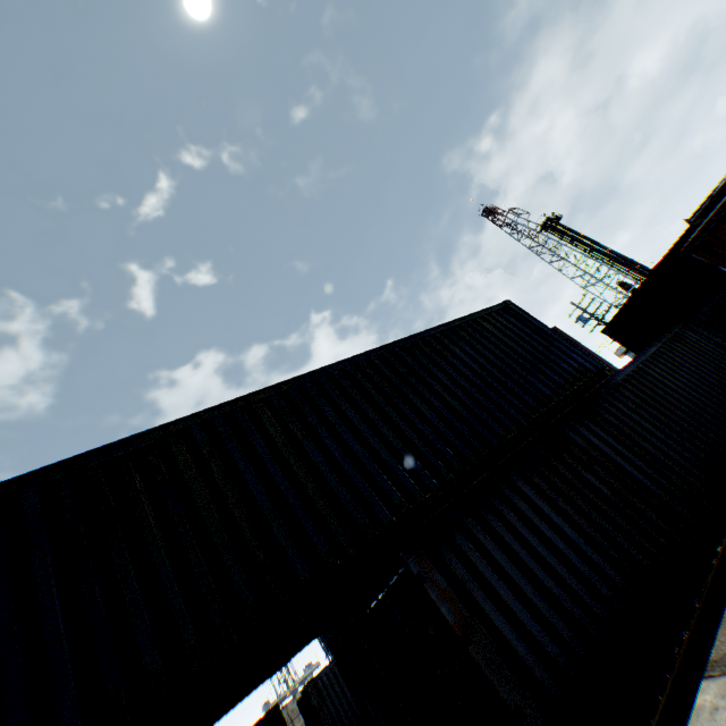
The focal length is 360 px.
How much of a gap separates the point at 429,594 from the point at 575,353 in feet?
21.8

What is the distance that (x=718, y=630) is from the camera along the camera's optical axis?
14.7 feet

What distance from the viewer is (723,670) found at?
12.9 feet

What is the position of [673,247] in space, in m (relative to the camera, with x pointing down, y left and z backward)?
(-5.81, -15.66, -18.33)

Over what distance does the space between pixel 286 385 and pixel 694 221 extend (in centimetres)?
816

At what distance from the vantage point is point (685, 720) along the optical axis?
3.75 metres

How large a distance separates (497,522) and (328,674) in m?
18.2

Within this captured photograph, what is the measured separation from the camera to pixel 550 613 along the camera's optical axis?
4.29m

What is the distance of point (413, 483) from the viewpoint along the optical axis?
509cm

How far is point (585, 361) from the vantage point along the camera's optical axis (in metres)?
8.28

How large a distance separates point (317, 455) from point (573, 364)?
20.6ft

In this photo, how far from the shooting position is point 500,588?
4.37m

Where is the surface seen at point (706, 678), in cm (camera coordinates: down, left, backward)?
(349, -379, -401)

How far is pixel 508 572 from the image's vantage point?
4.53 m

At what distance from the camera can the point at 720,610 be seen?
4691 mm

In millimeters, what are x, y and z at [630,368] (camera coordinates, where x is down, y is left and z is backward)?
(121, -6313, -8578)
